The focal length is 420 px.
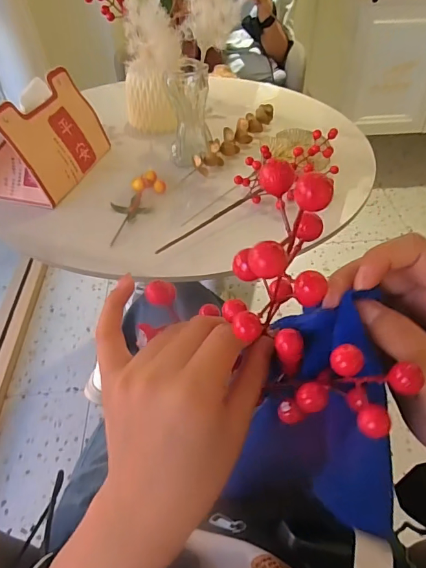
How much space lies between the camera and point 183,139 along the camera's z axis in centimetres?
69.9

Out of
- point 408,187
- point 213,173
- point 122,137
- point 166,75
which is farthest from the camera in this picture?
point 408,187

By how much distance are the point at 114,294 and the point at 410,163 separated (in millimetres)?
2212

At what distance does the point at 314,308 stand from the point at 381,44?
5.722 feet

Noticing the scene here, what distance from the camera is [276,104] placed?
901 millimetres

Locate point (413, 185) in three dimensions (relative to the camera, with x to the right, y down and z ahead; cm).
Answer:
(92.0, -45.3, 195.0)

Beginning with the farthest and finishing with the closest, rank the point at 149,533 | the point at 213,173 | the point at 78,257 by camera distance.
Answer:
1. the point at 213,173
2. the point at 78,257
3. the point at 149,533

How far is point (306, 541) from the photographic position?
0.304 metres

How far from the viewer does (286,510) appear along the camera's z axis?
317 mm

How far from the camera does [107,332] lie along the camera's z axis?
0.232 meters

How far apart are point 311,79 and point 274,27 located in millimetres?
960

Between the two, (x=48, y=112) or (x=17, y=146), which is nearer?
(x=17, y=146)

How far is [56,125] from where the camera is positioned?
659 millimetres

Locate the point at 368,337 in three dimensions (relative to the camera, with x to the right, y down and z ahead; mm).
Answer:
(76, 26, 207)

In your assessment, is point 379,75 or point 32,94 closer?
point 32,94

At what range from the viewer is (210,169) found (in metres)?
0.703

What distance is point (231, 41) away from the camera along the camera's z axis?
126.5 centimetres

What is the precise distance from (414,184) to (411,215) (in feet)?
0.827

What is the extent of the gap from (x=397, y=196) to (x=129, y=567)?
1970 mm

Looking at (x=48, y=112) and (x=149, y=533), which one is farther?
(x=48, y=112)

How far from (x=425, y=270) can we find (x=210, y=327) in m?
0.111

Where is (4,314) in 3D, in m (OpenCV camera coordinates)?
(-0.659, 0.095, 1.346)

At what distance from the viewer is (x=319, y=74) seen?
2.079m
